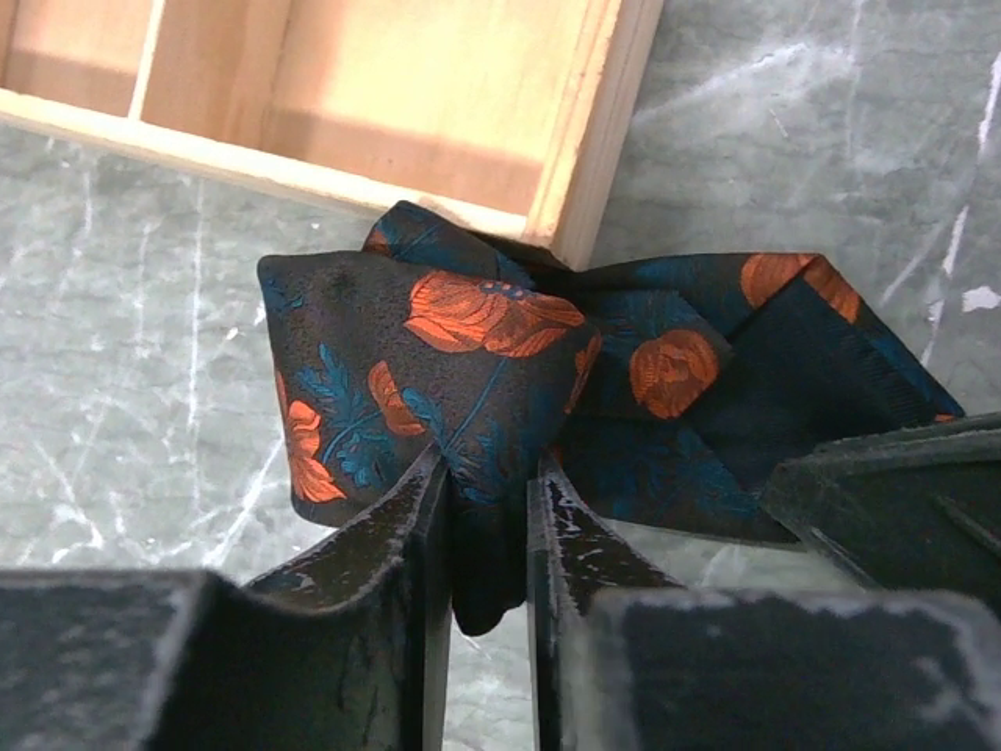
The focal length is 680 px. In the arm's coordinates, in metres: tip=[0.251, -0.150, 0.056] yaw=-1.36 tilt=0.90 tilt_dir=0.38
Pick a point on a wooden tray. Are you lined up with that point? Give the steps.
Wooden tray: at (352, 102)
Going straight down, the gripper lands at: (496, 458)
Error right in the picture ≈ -0.057 m
Error up in the picture ≈ 0.100 m
Picture right, in the arm's axes = (cos(yaw), sin(yaw)) = (cos(-1.36), sin(-1.36)) = (0.209, -0.978)
Picture up, in the arm's axes = (-sin(yaw), cos(yaw)) = (0.978, 0.209)
Move = error right × picture right + error up × picture up = -0.057 × (0.209, -0.978) + 0.100 × (0.978, 0.209) = (0.086, 0.077) m
Target = tip + move = (0.251, -0.150) + (0.086, 0.077) = (0.337, -0.073) m
Length of the move = √(0.086² + 0.077²) = 0.115 m
Lined up (within 0.02 m)? 0.115 ≥ 0.02, so no
